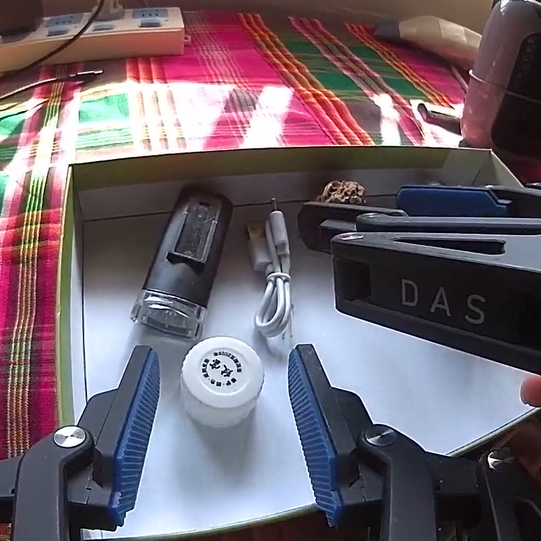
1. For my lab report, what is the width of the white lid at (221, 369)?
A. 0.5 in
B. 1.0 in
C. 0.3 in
B
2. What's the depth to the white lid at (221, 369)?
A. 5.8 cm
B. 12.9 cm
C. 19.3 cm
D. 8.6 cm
B
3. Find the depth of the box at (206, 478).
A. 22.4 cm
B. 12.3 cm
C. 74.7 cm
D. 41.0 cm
B
